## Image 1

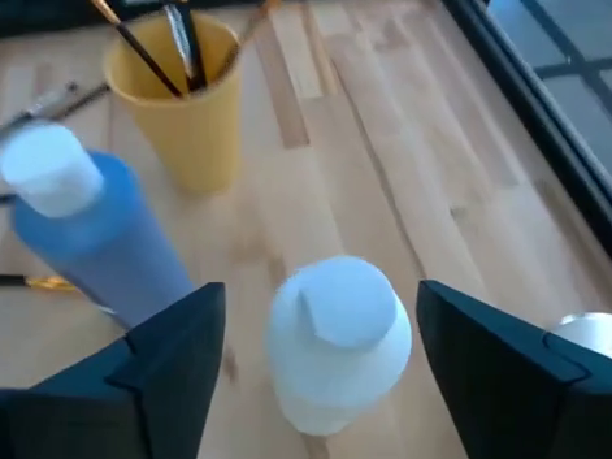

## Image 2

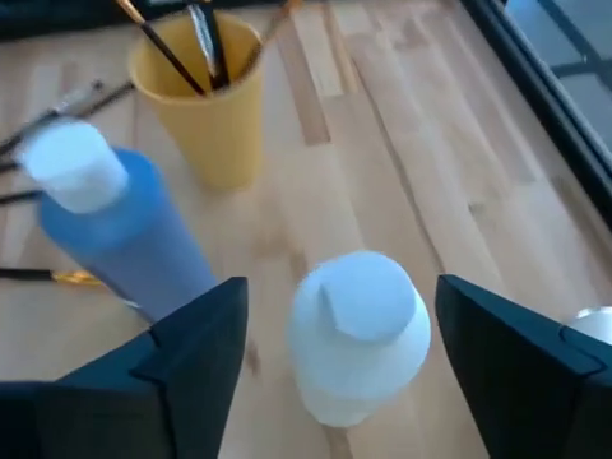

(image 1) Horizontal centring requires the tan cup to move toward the right.
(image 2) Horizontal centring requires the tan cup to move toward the right.
